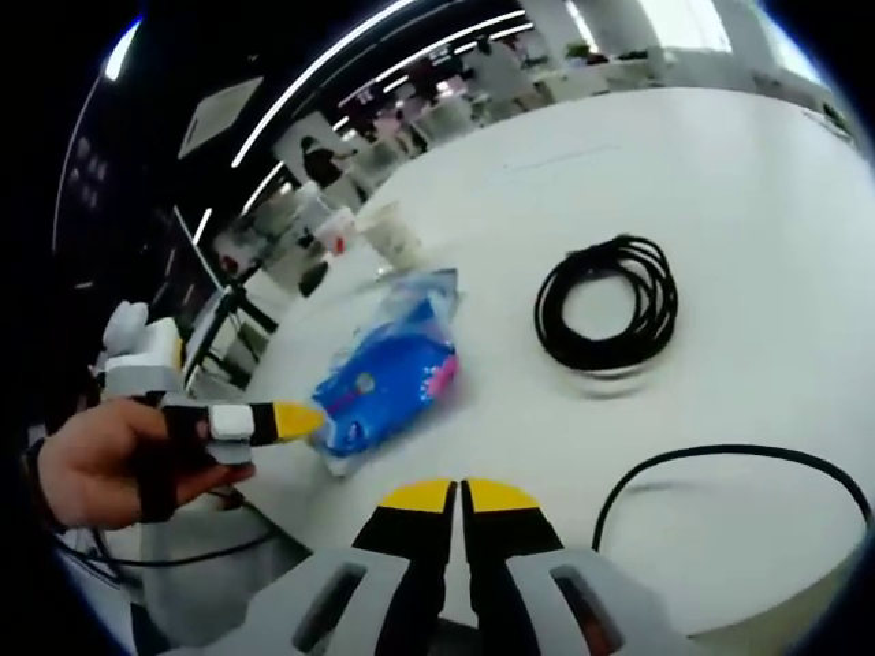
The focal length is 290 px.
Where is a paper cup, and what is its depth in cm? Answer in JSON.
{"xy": [384, 228], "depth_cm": 32.2}
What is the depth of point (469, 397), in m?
0.208
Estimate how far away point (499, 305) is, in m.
0.249
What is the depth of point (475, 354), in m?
0.230
